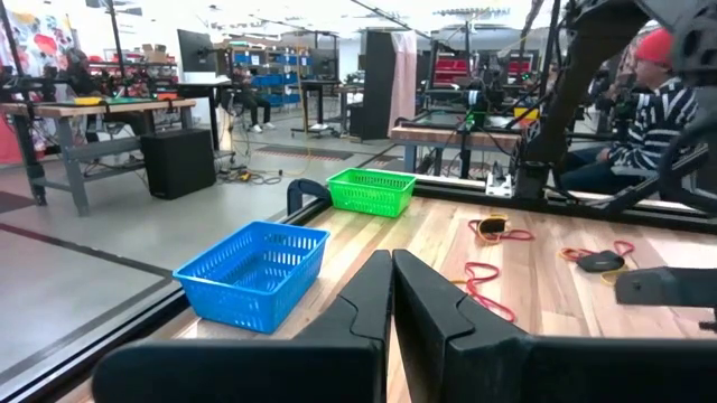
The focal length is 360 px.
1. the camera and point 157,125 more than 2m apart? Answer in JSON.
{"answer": true}
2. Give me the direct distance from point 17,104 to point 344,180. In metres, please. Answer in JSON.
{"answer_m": 3.42}
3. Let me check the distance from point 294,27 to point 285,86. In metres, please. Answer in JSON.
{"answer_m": 0.79}
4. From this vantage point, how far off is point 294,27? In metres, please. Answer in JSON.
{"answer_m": 4.69}
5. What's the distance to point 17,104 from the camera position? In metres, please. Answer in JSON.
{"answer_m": 2.80}
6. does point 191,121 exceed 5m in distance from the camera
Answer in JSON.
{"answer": false}
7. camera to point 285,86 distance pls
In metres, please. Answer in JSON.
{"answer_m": 5.10}
